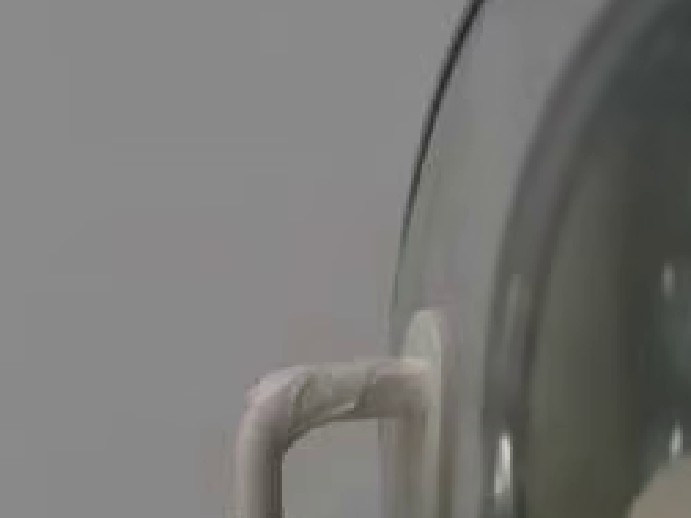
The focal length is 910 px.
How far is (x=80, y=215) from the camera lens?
506mm

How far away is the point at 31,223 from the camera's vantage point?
19.65 inches

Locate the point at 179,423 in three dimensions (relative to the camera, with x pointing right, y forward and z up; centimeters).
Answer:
(-9.2, 48.9, -9.1)

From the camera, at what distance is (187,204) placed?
518 mm

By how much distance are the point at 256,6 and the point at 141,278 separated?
0.177 meters

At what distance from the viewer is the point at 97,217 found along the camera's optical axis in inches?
19.96

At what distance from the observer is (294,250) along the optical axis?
52.3cm

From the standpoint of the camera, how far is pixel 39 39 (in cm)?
52.5

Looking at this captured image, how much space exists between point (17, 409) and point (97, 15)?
0.775ft

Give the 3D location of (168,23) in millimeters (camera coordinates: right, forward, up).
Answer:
(-106, 541, 138)

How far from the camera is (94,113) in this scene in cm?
52.1

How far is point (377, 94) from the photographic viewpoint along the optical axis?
0.553 metres

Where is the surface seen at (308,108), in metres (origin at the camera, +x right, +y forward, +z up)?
(-0.024, 0.544, 0.087)

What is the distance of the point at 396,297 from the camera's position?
0.514 meters
